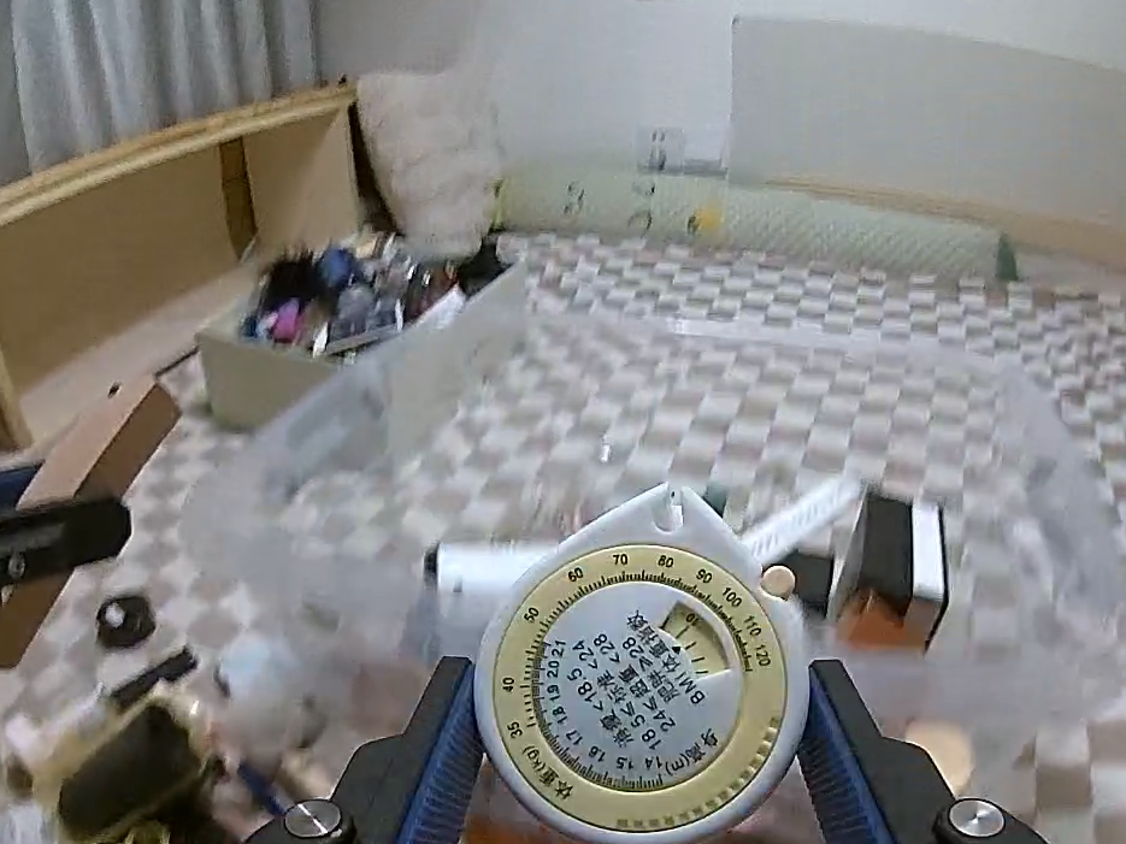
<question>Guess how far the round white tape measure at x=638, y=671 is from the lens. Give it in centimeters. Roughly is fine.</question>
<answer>11 cm.</answer>
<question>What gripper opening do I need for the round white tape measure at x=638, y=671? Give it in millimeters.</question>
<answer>49 mm.</answer>
